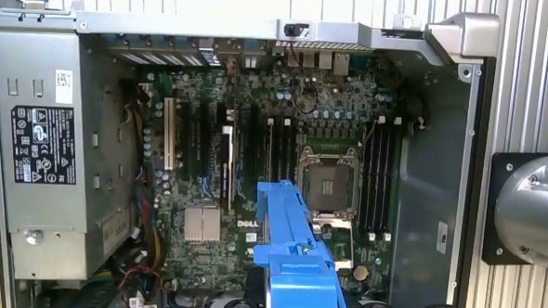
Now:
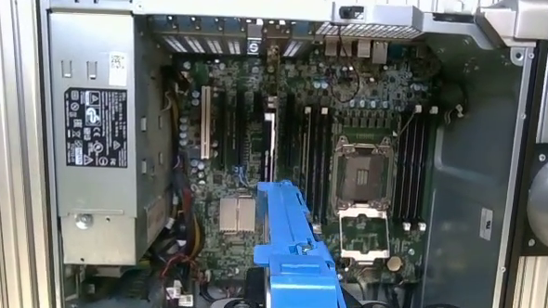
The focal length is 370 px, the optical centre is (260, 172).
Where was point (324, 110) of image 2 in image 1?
[287, 122]
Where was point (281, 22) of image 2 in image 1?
[231, 39]
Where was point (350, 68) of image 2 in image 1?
[313, 79]
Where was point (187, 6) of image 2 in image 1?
[134, 23]
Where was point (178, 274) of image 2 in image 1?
[139, 285]
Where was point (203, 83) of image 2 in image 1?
[167, 95]
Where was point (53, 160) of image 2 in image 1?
[1, 177]
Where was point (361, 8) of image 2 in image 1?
[307, 26]
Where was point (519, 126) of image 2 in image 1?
[468, 143]
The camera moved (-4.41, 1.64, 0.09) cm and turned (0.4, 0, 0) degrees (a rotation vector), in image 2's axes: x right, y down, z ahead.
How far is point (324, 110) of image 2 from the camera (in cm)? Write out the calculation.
In image 1: (287, 122)
Lens distortion: small
Corrected for the turn = (287, 122) rotated by (-0.4, 0, 0) degrees = (287, 125)
Shift in x = 287 - 324 = -37 px
Pixels from centre = 287 - 260 = 27 px
Depth = (focal length * move right - pixels from centre * move ahead) / shift = (370 * (-4.41) - 27 * 0.09) / (-37) = (-1631.7 - 2.43) / (-37) = -1634.13 / (-37) = 44.2 cm
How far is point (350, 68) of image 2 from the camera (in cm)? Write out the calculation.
In image 1: (313, 79)
Lens distortion: small
Corrected for the turn = (313, 79) rotated by (-0.4, 0, 0) degrees = (313, 82)
Shift in x = 313 - 350 = -37 px
Pixels from centre = 313 - 260 = 53 px
Depth = (focal length * move right - pixels from centre * move ahead) / shift = (370 * (-4.41) - 53 * 0.09) / (-37) = (-1631.7 - 4.77) / (-37) = -1636.47 / (-37) = 44.2 cm
